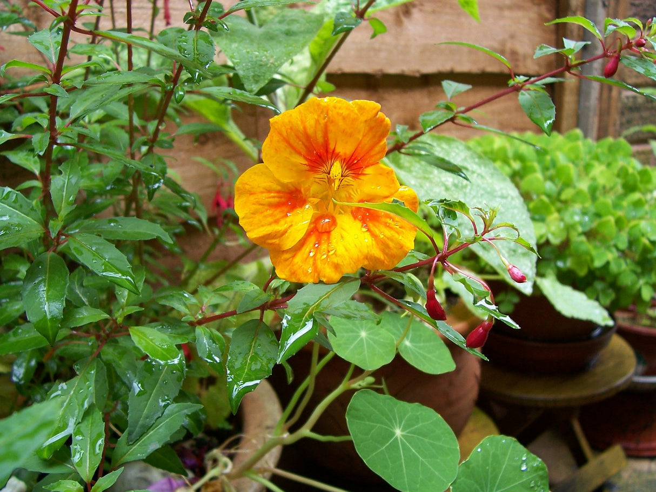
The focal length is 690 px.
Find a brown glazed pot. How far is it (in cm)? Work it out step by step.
Position in the image: (398, 385)
Endpoints: (296, 445), (479, 370)
Size in the image = sqrt((479 - 296)^2 + (445 - 370)^2) = 198 px
Physical size ≈ 11.1 cm
Distance = focal length * physical size / size in the image = 690 * 11.1 / 198 = 38.7 cm
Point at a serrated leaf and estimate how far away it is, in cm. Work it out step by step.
Position in the image: (267, 44)
Endpoints: (231, 61), (321, 18)
Size in the image = sqrt((321 - 231)^2 + (61 - 18)^2) = 100 px
Physical size ≈ 4.1 cm
Distance = focal length * physical size / size in the image = 690 * 4.1 / 100 = 28.3 cm
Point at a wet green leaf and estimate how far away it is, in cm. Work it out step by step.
Position in the image: (249, 359)
Endpoints: (232, 412), (261, 322)
Size in the image = sqrt((261 - 232)^2 + (412 - 322)^2) = 95 px
Physical size ≈ 3.1 cm
Distance = focal length * physical size / size in the image = 690 * 3.1 / 95 = 22.5 cm
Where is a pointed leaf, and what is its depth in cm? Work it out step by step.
Position in the image: (124, 229)
Endpoints: (77, 225), (168, 233)
Size in the image = sqrt((168 - 77)^2 + (233 - 225)^2) = 91 px
Physical size ≈ 3.3 cm
Distance = focal length * physical size / size in the image = 690 * 3.3 / 91 = 25.0 cm
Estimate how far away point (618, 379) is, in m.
0.543
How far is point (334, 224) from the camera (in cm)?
23.4
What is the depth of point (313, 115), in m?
0.228
